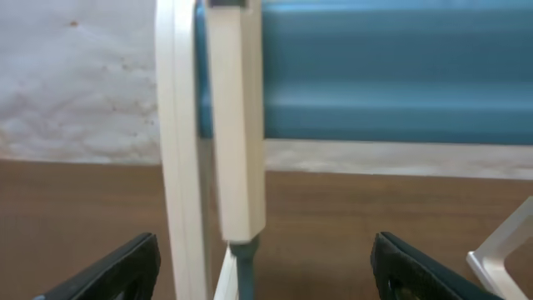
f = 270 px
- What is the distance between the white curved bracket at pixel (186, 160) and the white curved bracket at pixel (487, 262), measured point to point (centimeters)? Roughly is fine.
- ~33 cm
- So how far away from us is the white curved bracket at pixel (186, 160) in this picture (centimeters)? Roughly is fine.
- ~15 cm
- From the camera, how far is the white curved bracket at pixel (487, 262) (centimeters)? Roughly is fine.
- ~28 cm
